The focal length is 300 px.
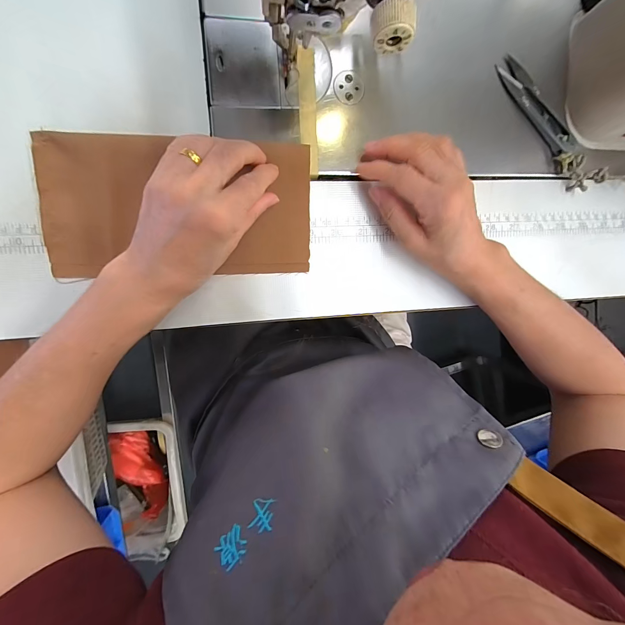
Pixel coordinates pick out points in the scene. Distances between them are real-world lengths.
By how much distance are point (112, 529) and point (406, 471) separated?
552mm

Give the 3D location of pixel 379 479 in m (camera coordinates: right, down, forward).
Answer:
(0.043, 0.108, 0.194)

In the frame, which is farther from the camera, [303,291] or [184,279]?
[303,291]

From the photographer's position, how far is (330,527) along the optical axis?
17.2 centimetres

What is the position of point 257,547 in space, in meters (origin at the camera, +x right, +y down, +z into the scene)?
(-0.030, 0.128, 0.163)

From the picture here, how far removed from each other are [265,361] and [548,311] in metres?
0.303

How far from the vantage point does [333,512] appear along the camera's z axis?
17.8cm

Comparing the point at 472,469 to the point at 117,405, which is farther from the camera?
the point at 117,405

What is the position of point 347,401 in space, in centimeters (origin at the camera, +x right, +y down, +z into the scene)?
(2.7, 6.9, 23.0)

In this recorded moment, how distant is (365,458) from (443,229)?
175mm

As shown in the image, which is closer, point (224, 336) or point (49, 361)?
point (49, 361)

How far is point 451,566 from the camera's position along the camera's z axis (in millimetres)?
86

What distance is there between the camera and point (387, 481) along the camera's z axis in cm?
19.3

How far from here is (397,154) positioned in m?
0.235

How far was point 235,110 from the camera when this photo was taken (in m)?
0.244

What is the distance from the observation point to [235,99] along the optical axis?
0.243m

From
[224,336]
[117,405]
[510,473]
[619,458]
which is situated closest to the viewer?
[510,473]

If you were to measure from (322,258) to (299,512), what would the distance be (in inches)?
7.56

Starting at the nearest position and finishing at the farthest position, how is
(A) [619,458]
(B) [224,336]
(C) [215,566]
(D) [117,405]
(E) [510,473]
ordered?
(C) [215,566]
(E) [510,473]
(A) [619,458]
(B) [224,336]
(D) [117,405]

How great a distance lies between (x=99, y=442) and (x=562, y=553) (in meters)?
0.562

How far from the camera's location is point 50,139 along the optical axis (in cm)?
22.3

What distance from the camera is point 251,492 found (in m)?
0.182

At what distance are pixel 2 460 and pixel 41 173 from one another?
20.4cm
